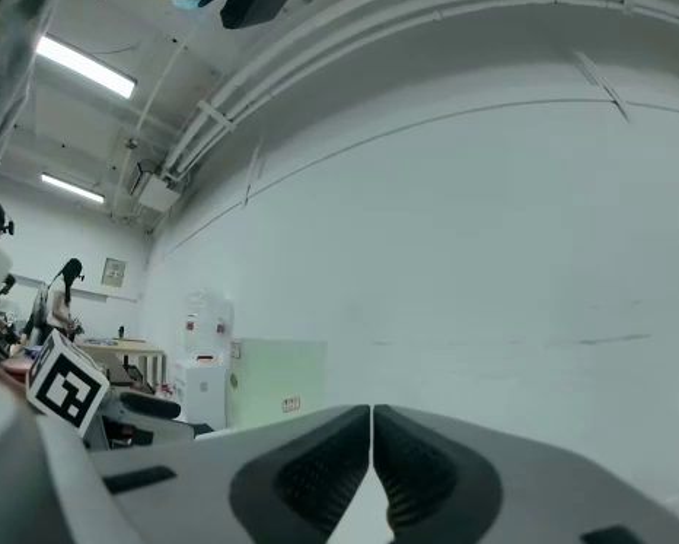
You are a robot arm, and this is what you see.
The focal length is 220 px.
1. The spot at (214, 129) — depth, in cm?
Close to 177.0 cm.
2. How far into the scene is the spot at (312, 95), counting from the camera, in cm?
About 180.4 cm from the camera.
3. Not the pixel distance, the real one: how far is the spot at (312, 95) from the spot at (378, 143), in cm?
They're about 124.0 cm apart.
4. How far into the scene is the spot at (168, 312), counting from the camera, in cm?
Maybe 243.2 cm.
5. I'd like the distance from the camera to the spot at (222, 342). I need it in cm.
Estimated at 142.2 cm.
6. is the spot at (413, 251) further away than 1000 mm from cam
no
